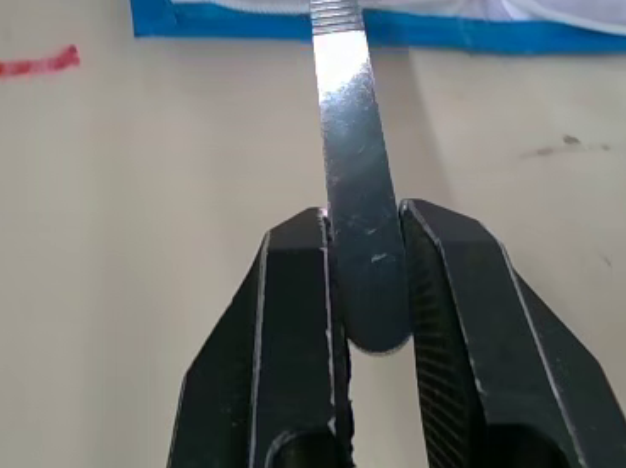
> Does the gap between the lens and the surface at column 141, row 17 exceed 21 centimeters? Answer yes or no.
No.
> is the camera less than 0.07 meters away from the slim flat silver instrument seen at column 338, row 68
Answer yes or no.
No.
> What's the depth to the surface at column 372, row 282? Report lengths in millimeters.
Around 91 millimeters.
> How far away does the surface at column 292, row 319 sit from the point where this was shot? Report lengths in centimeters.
Around 7.0 centimeters.
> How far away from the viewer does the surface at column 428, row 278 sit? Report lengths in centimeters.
Around 8.1 centimeters.
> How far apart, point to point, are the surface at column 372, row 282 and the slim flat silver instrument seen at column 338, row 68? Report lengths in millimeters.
Around 43 millimeters.
